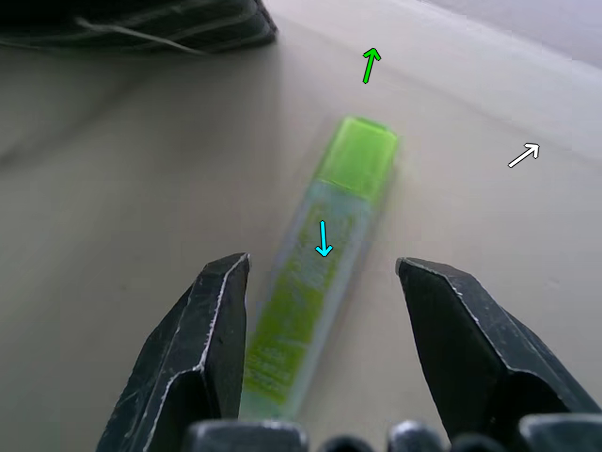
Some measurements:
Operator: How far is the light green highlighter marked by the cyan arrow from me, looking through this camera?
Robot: 13.4 centimetres.
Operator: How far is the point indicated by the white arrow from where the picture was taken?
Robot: 16.3 centimetres.
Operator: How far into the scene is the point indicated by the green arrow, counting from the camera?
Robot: 18.0 centimetres.
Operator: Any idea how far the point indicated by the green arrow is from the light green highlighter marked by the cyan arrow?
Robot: 10.9 centimetres.
